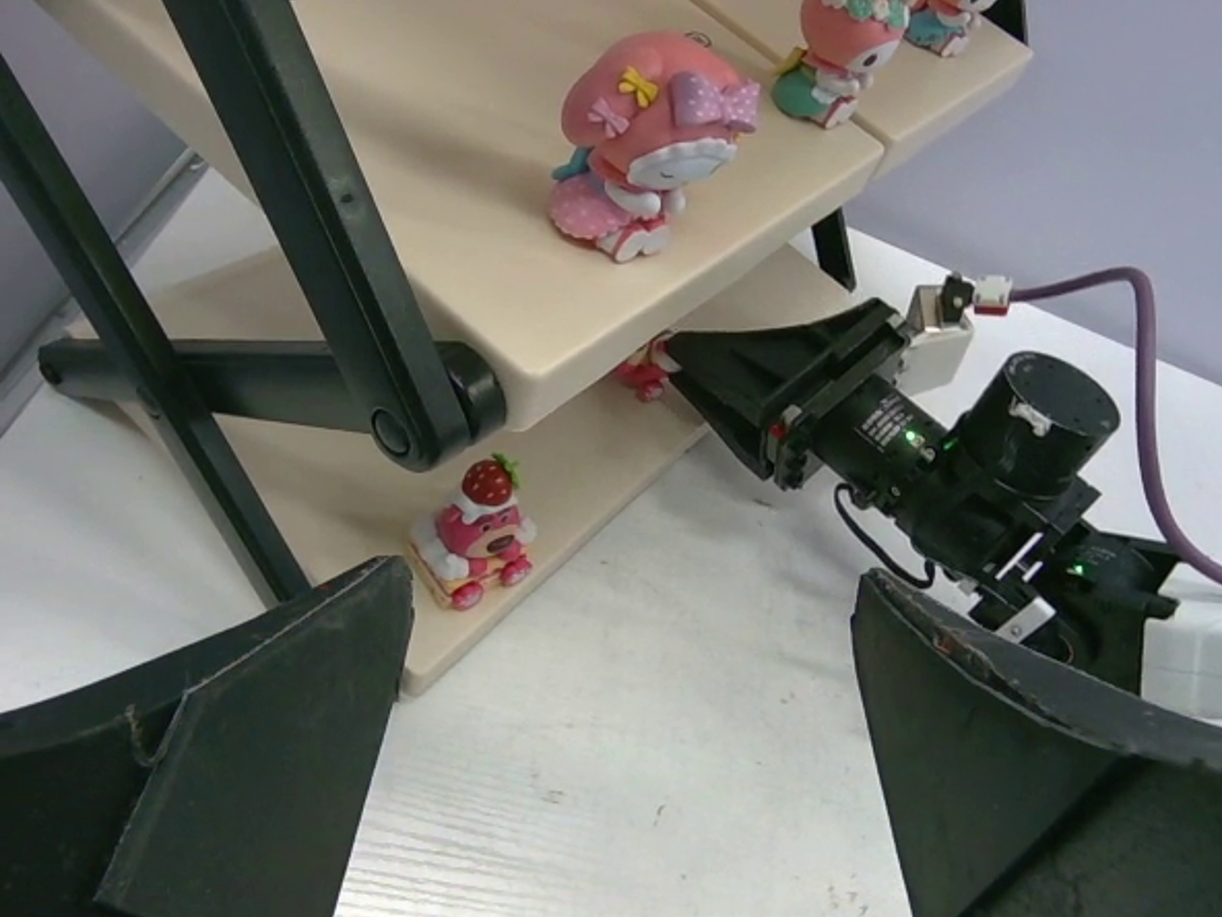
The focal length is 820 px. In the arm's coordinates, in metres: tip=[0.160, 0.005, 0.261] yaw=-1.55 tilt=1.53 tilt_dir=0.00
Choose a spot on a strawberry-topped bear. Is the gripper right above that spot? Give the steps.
Strawberry-topped bear: pixel (469, 546)
Spot straight below the gripper: (427, 859)
Error right in the image: about -0.012 m, ignoring height (the point only appears right of the landing spot because of the viewpoint)
Error up in the image: about 0.112 m
Image right, in the arm's axes = (cos(yaw), sin(yaw)) = (cos(-1.55), sin(-1.55)) = (0.021, -1.000)
Image up, in the arm's axes = (-sin(yaw), cos(yaw)) = (1.000, 0.021)
Move = error right * image right + error up * image up = -0.012 * (0.021, -1.000) + 0.112 * (1.000, 0.021) = (0.112, 0.014) m
New position = tip + move = (0.160, 0.005) + (0.112, 0.014) = (0.272, 0.019) m
Distance to move = sqrt(0.112^2 + 0.014^2) = 0.113 m
Lined up (within 0.02 m)? 0.113 >= 0.02, so no
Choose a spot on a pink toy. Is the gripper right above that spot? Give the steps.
Pink toy: pixel (653, 118)
Spot straight below the gripper: (427, 859)
Error right in the image: about -0.010 m, ignoring height (the point only appears right of the landing spot because of the viewpoint)
Error up in the image: about 0.095 m
Image right, in the arm's axes = (cos(yaw), sin(yaw)) = (cos(-1.55), sin(-1.55)) = (0.021, -1.000)
Image up, in the arm's axes = (-sin(yaw), cos(yaw)) = (1.000, 0.021)
Move = error right * image right + error up * image up = -0.010 * (0.021, -1.000) + 0.095 * (1.000, 0.021) = (0.095, 0.012) m
New position = tip + move = (0.160, 0.005) + (0.095, 0.012) = (0.255, 0.017) m
Distance to move = sqrt(0.095^2 + 0.012^2) = 0.096 m
Lined up (within 0.02 m)? 0.096 >= 0.02, so no
